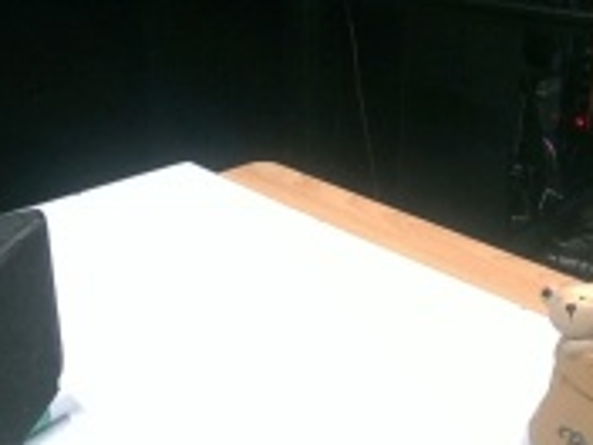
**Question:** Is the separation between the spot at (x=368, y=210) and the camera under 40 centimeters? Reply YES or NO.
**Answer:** NO

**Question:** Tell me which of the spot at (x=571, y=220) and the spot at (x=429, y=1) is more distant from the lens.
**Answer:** spot at (x=571, y=220)

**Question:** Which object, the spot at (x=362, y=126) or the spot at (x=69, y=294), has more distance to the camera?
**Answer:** spot at (x=362, y=126)

